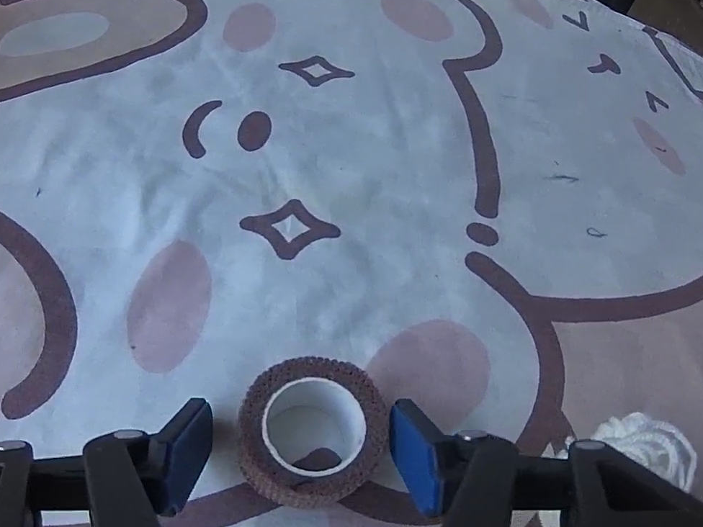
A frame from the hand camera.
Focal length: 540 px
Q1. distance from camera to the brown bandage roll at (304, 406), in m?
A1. 0.157 meters or so.

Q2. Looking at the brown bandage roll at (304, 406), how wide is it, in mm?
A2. Best guess: 41 millimeters.

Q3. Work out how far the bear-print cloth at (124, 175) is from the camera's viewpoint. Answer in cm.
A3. 21.6 centimeters.

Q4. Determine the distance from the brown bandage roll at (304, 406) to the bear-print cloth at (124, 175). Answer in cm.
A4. It's about 12.7 centimeters.

